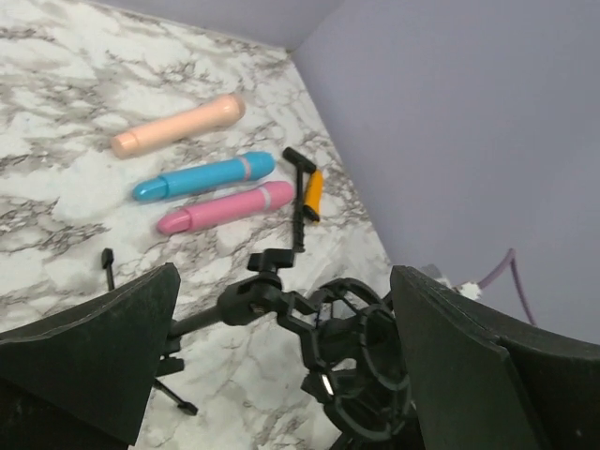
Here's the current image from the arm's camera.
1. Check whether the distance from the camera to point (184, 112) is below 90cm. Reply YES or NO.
YES
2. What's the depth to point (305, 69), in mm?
892mm
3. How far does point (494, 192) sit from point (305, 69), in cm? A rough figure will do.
52cm
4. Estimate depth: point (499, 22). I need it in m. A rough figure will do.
0.64m
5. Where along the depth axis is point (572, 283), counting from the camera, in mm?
664mm
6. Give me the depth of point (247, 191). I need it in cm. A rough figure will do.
54cm
